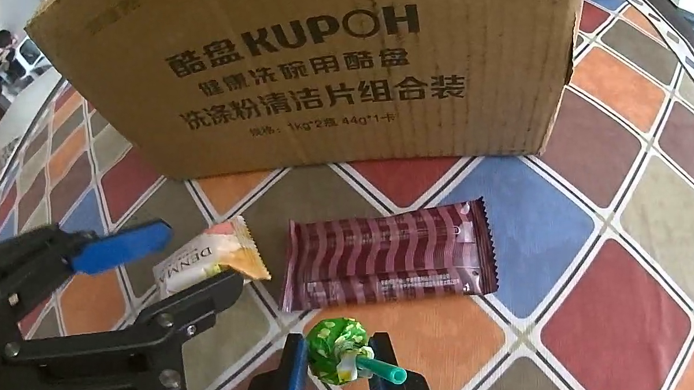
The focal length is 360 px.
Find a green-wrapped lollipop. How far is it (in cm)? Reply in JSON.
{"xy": [339, 344], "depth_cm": 11.2}
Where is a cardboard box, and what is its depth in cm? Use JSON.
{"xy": [359, 4], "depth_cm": 9.7}
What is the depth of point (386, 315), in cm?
15.1
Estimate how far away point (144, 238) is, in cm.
15.9
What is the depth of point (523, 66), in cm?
10.9
